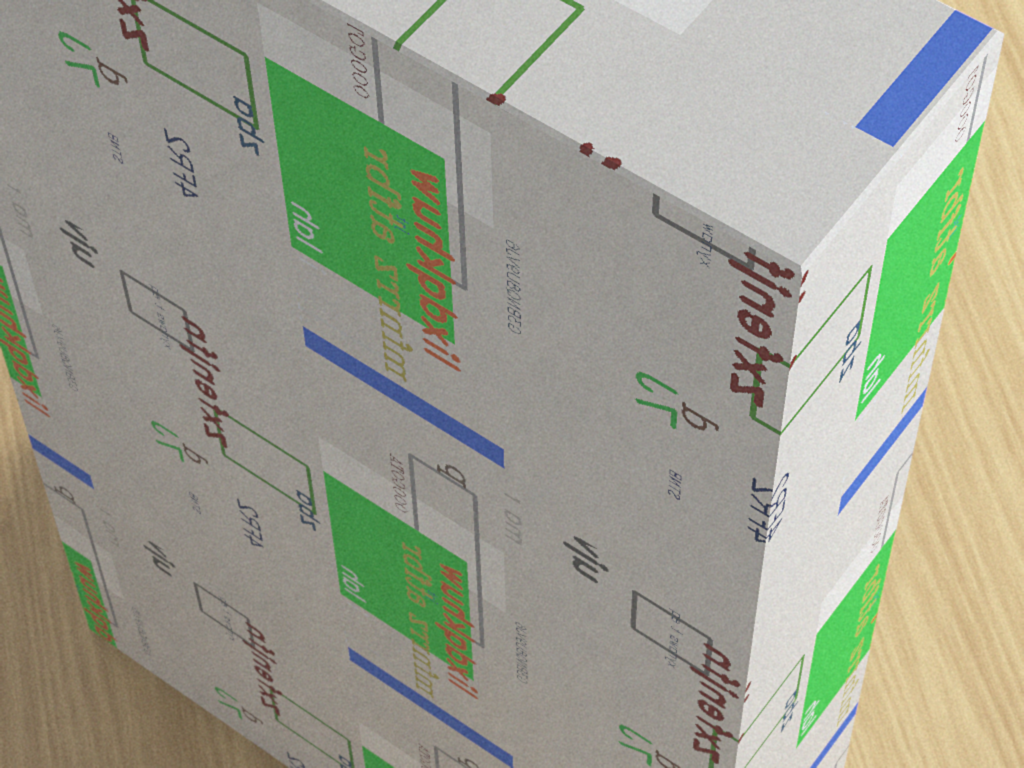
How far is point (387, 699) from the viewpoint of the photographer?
1.816 feet

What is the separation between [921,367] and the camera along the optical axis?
1.401 feet

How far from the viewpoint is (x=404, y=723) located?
1.829 ft

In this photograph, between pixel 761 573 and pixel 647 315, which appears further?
pixel 761 573

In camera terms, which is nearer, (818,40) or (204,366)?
(818,40)

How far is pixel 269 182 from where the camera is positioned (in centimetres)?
41.7

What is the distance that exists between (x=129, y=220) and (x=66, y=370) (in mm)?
82

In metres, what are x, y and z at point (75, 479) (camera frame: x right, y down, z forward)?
(-0.101, 0.022, 0.580)

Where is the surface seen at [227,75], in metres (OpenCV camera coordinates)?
(-0.045, -0.049, 0.400)

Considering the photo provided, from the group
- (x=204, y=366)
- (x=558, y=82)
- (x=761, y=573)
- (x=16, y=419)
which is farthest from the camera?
(x=16, y=419)

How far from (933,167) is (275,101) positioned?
4.08 inches

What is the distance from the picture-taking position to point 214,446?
1.682 ft

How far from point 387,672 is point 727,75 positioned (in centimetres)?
22.0

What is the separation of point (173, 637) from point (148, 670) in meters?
0.04

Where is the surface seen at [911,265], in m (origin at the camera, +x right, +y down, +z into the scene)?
(0.061, -0.018, 0.386)

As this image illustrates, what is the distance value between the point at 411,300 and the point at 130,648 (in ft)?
0.84

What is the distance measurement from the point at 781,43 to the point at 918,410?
10.2 cm

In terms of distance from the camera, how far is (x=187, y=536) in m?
0.56

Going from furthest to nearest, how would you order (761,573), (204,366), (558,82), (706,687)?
(204,366), (706,687), (761,573), (558,82)

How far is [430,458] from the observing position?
17.82 inches

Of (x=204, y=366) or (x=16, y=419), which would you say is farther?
(x=16, y=419)

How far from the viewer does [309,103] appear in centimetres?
39.0

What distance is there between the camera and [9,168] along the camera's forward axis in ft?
1.57
